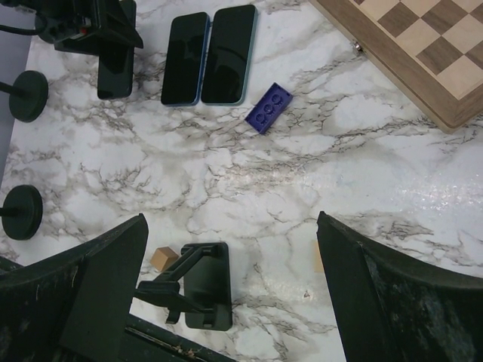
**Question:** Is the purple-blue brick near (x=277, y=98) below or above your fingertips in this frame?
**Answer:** above

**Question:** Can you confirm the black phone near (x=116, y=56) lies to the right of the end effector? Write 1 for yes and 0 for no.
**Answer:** 0

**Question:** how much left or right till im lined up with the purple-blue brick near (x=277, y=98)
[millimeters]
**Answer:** right 52 mm

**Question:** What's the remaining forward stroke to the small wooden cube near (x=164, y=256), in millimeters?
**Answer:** 107 mm

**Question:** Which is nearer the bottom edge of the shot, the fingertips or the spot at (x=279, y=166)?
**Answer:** the fingertips

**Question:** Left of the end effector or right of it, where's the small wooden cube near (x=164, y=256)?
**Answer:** left

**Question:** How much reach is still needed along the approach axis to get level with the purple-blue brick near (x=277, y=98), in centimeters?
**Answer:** 25.4 cm

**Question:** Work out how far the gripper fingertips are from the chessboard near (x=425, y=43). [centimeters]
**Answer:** 30.4 cm

